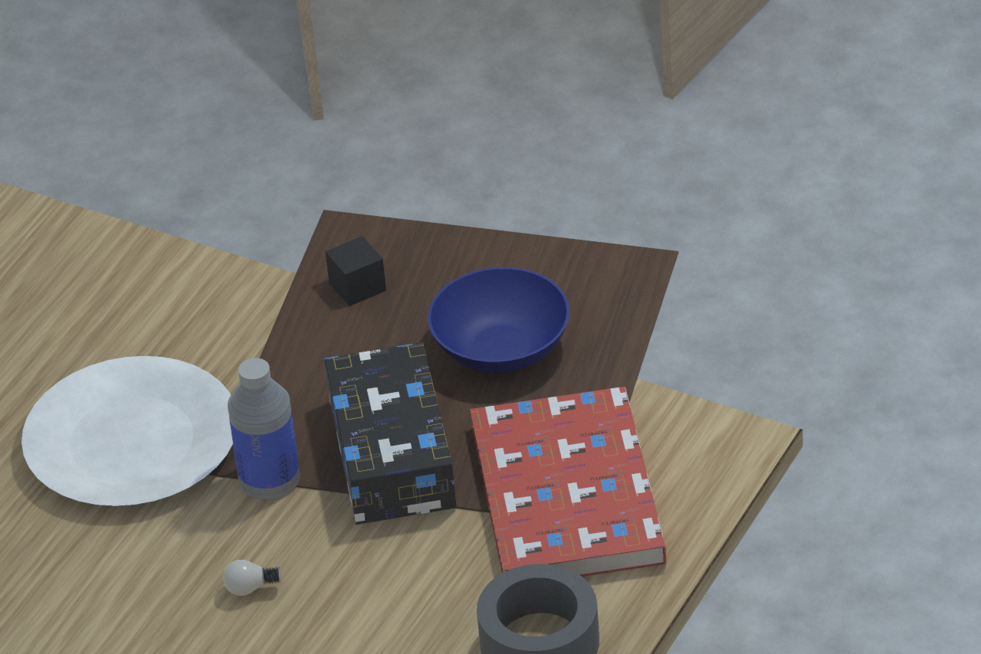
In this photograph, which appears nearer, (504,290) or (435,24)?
(504,290)

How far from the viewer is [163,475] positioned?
3.876 meters

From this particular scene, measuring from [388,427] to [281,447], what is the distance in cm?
10.6

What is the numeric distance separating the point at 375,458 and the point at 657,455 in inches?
11.14

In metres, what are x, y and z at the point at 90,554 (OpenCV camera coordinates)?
(-0.387, 0.221, 3.813)

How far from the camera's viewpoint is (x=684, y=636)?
4.538 metres

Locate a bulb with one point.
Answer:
(248,577)

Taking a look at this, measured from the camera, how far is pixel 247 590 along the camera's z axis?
374.2 centimetres

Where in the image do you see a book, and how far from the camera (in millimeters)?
(568,483), 3806 millimeters

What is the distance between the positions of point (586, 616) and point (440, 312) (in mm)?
469

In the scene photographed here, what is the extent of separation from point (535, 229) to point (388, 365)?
3.997ft

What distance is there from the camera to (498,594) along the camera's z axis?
144.53 inches

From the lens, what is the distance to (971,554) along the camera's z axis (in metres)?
4.605

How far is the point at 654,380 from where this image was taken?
4.863 m

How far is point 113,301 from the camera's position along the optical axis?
4.089m

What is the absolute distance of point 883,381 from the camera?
4.835m

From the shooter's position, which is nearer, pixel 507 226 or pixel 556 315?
pixel 556 315

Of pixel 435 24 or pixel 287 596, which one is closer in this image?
pixel 287 596

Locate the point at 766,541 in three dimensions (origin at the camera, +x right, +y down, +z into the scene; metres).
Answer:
(0.325, 0.253, 4.644)
